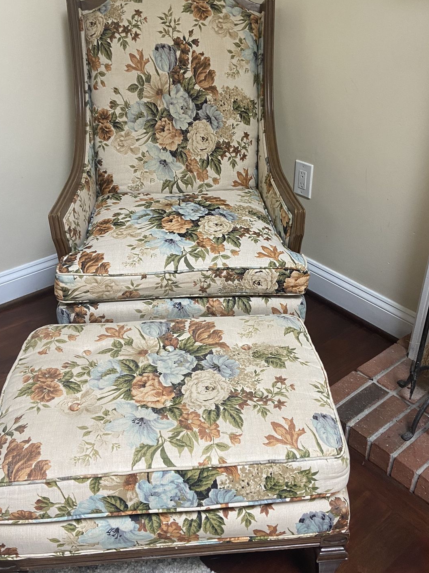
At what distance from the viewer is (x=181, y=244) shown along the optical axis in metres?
1.44

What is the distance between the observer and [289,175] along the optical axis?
1969mm

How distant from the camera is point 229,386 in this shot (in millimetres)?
1046

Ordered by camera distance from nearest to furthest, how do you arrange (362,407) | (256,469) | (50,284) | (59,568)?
1. (256,469)
2. (59,568)
3. (362,407)
4. (50,284)

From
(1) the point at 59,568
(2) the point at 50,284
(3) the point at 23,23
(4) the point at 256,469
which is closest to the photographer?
(4) the point at 256,469

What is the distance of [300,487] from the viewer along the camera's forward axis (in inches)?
37.3

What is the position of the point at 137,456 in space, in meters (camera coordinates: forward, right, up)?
(0.93, -0.13, -0.28)

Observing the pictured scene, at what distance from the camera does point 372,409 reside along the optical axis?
141 centimetres

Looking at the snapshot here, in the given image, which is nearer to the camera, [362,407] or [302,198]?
[362,407]

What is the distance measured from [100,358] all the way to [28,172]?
0.97m

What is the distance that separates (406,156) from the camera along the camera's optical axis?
1549 mm

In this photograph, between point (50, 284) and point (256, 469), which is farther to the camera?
point (50, 284)

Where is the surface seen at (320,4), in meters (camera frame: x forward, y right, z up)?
(1.63, 0.31, 0.83)

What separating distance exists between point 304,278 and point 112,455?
0.72 m

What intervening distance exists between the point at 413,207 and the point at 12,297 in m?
1.36

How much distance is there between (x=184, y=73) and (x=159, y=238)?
22.4 inches

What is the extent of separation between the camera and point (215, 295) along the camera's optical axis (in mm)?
1443

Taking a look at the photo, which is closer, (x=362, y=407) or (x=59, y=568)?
(x=59, y=568)

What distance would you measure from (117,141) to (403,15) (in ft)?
2.84

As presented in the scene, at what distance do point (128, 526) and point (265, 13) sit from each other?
4.78 ft

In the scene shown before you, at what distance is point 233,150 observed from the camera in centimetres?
175

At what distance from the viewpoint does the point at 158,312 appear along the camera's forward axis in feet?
4.66

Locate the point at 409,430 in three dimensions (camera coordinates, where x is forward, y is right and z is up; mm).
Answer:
(1336, 471, -347)
